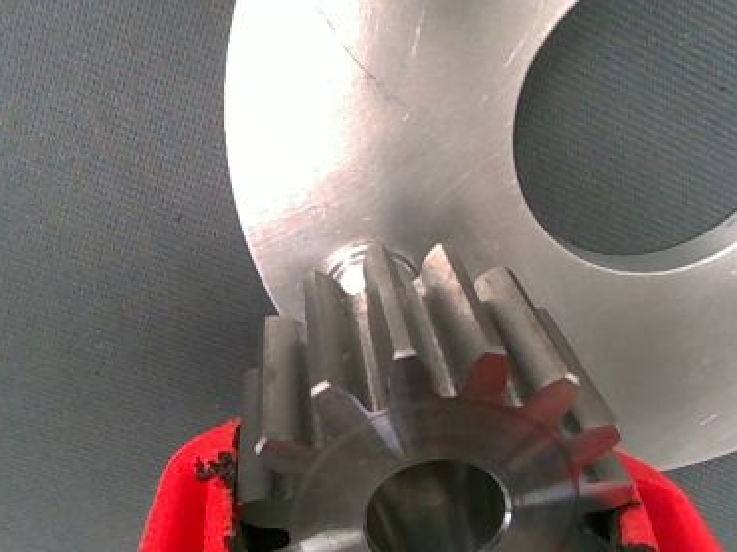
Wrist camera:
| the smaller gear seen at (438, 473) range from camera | 0.082 meters |
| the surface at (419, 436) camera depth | 0.077 meters |
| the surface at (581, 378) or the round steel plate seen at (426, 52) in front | The surface at (581, 378) |
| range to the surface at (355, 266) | 0.125 meters |
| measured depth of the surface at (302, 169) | 0.121 meters |
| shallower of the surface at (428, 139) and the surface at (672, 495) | The surface at (672, 495) |
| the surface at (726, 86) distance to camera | 0.131 meters |
